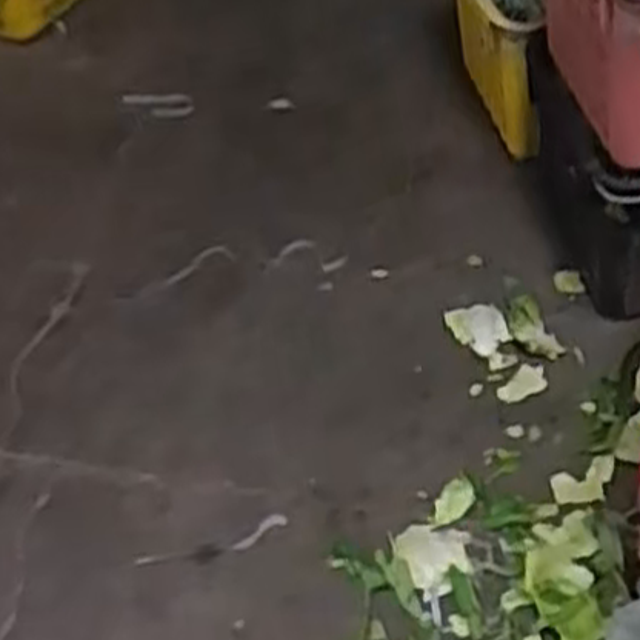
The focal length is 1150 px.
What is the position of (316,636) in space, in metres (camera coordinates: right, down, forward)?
(-0.005, 0.413, 1.490)

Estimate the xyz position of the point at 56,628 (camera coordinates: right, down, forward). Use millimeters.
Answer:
(-340, 401, 1514)

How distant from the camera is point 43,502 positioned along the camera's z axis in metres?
1.71

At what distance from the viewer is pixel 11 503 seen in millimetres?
1739

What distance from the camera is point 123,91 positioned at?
2592 mm

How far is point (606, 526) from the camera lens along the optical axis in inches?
60.10

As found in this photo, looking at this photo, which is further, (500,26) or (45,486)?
(500,26)

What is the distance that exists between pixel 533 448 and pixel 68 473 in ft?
2.27

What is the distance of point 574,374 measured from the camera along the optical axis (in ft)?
5.74

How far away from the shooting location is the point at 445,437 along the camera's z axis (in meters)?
1.73

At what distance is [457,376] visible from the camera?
5.881 ft

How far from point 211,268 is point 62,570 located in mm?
640

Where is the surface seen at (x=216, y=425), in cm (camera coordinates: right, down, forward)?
(-15.7, 16.2, 177.9)

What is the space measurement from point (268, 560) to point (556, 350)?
0.58 metres

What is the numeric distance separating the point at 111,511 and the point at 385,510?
0.39 m

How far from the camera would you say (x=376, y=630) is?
147.7cm

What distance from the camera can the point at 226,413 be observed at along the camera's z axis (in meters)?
1.79

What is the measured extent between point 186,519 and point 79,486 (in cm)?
20.7

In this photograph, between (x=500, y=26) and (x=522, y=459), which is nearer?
(x=522, y=459)

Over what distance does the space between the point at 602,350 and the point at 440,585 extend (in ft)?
1.76
